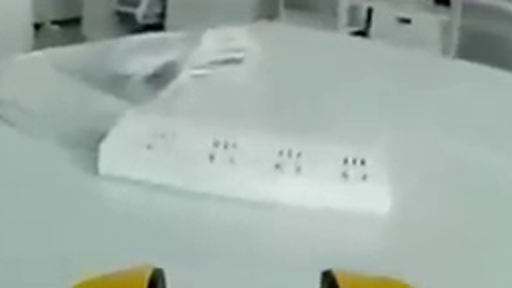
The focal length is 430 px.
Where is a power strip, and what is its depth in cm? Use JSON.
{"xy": [159, 151], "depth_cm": 29.0}
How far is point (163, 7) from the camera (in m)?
3.274
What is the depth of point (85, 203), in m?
0.257
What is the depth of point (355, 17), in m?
2.413
